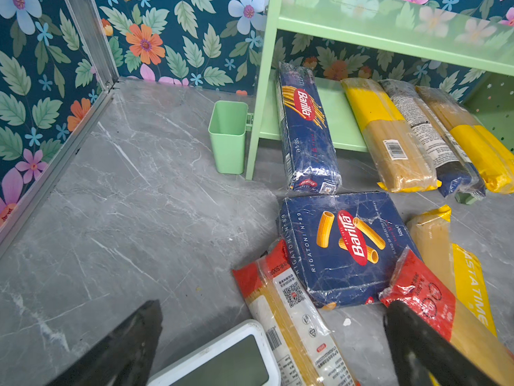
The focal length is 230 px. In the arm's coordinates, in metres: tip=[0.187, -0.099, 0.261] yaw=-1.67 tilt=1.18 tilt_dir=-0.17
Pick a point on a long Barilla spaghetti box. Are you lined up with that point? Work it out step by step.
Long Barilla spaghetti box: pixel (307, 149)
Spot straight below the gripper: (240, 365)
Offset right in the image ≈ 0.060 m
Offset up in the image ≈ 0.199 m
Image right, in the arm's axes = (cos(yaw), sin(yaw)) = (cos(-1.67), sin(-1.67)) = (-0.099, -0.995)
Image up, in the arm's axes = (-sin(yaw), cos(yaw)) = (0.995, -0.099)
Move = offset right × image right + offset up × image up = 0.060 × (-0.099, -0.995) + 0.199 × (0.995, -0.099) = (0.192, -0.079) m
Goal = tip + move = (0.187, -0.099) + (0.192, -0.079) = (0.379, -0.178) m
Distance to move = √(0.192² + (-0.079)²) = 0.208 m
Lined up (within 0.02 m)? 0.208 ≥ 0.02, so no
